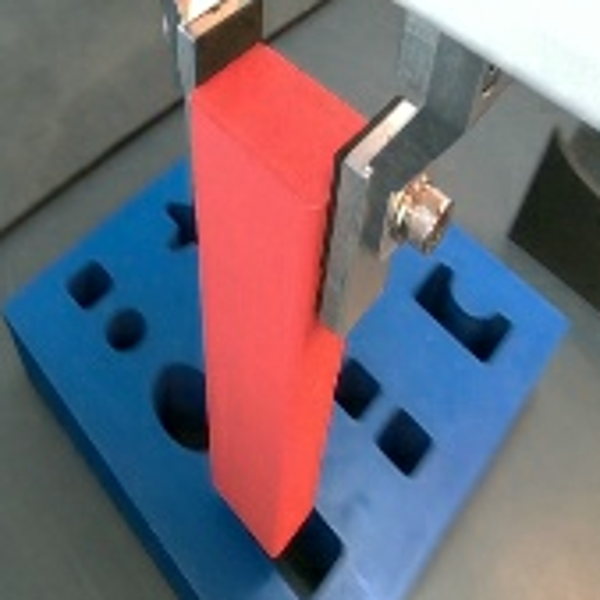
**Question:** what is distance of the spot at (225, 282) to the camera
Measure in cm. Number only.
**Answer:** 15.7

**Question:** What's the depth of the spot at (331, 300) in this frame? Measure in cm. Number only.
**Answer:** 13.5

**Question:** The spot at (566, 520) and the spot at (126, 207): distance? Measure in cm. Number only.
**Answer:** 29.2

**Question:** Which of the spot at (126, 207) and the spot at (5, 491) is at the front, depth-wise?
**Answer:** spot at (5, 491)

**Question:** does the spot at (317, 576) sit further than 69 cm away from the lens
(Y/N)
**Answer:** N

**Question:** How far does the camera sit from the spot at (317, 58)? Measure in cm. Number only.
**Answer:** 51.7

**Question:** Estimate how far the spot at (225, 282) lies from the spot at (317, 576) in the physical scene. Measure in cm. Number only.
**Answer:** 17.8

